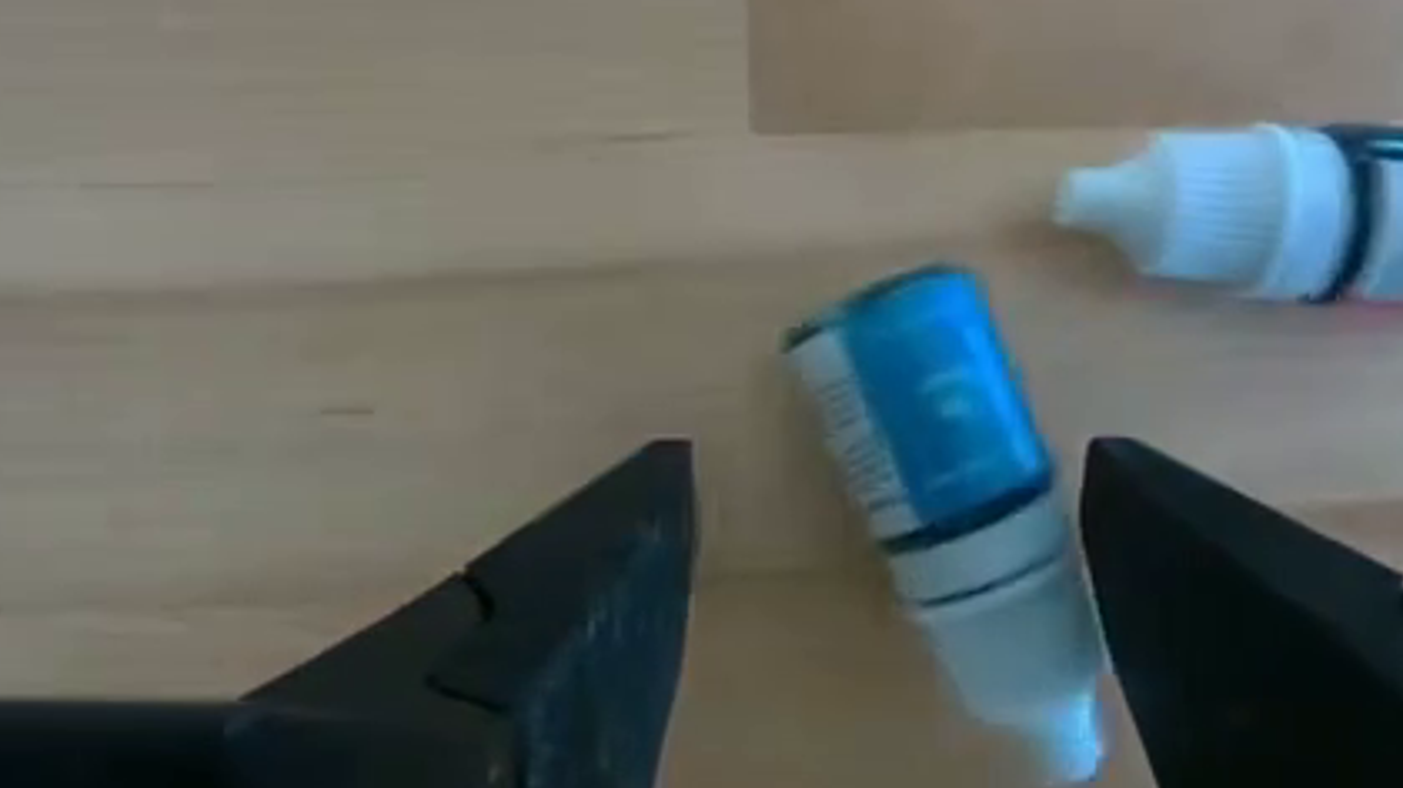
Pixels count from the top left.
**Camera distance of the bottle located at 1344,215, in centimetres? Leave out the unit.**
11.0

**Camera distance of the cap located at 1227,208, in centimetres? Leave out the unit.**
11.4

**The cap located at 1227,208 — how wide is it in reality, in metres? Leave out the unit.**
0.016

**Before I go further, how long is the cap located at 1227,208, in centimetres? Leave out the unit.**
2.9

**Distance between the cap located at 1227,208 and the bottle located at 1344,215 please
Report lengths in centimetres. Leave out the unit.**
1.1

